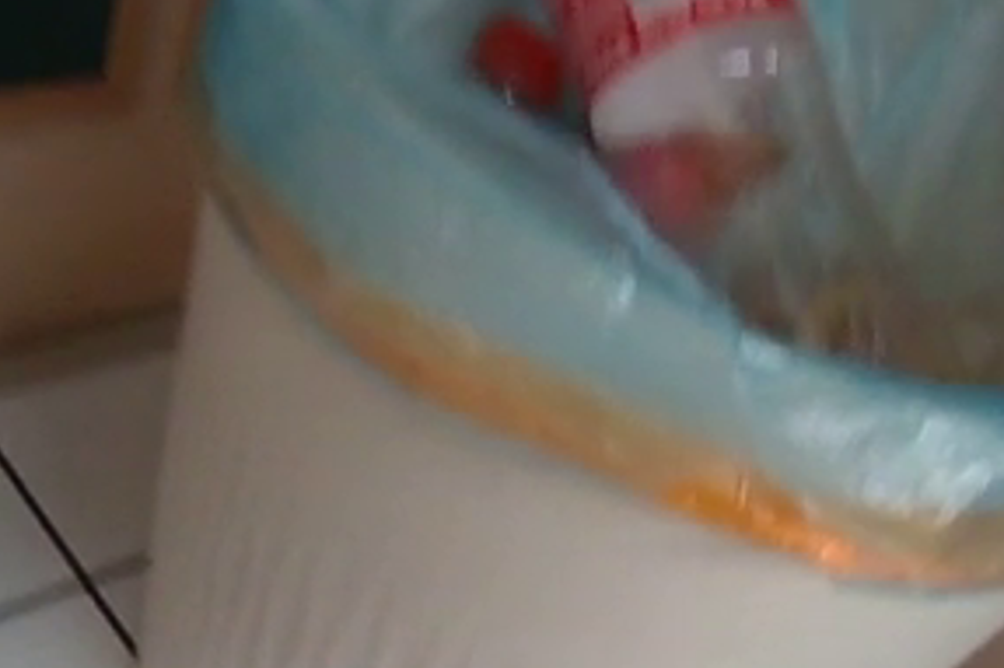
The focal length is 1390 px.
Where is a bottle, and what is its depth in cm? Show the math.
Pixel: (687, 43)
Opposite edges: (587, 96), (797, 0)
Apparent size = √((797 − 587)² + (96 − 0)²) = 231 px
Real size ≈ 5.6 cm
Depth = focal length × real size ÷ apparent size = 1390 × 5.6 ÷ 231 = 33.7 cm
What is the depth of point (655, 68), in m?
0.34
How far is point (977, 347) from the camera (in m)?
0.40
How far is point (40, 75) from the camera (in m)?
0.51
